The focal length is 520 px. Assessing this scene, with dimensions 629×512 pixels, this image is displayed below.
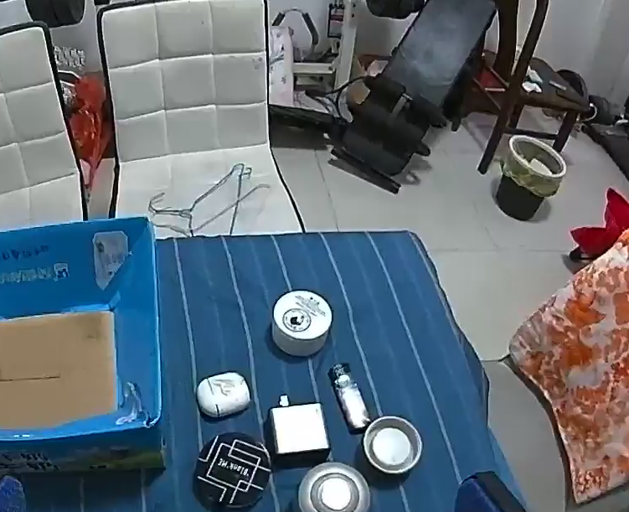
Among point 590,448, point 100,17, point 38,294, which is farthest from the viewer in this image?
point 100,17

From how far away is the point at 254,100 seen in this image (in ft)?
4.122

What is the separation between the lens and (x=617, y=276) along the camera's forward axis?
772 millimetres

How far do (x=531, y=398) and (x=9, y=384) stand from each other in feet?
2.970

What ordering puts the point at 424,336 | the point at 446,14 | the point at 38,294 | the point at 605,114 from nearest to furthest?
the point at 38,294, the point at 424,336, the point at 446,14, the point at 605,114

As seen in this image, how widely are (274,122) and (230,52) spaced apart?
0.993 m

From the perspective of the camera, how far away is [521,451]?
853 mm

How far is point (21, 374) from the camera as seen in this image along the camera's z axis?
1.685 feet

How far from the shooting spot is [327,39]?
2238 mm

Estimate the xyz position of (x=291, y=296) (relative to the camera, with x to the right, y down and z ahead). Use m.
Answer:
(-0.027, 0.047, 0.600)

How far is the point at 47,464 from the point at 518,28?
2172 millimetres

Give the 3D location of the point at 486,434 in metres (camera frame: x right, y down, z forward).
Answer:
(0.207, 0.201, 0.557)

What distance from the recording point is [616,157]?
98.04 inches

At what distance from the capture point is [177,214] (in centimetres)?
113.5

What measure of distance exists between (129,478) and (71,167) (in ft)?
3.142

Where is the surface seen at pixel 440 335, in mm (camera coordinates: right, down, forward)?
(162, 97, 636)

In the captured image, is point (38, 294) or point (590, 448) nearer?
point (38, 294)

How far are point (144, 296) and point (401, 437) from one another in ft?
1.016

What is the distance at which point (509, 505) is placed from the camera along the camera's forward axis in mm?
92

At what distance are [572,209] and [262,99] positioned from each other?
1.558 metres

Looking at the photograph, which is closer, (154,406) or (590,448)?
(154,406)

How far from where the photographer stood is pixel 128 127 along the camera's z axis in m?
1.193
